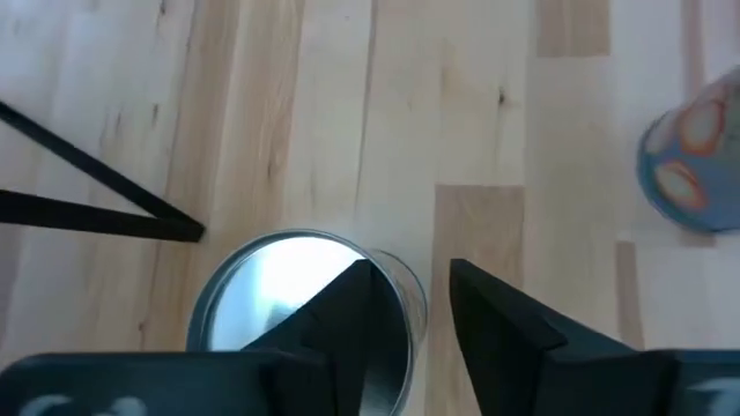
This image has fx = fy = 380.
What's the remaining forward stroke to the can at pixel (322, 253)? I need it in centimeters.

The remaining forward travel before the fingers are even with the can at pixel (322, 253) is 0.9 cm.

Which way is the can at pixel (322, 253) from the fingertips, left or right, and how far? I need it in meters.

Compared with the fingertips, the can at pixel (322, 253) sits off to the side by 0.026 m left.

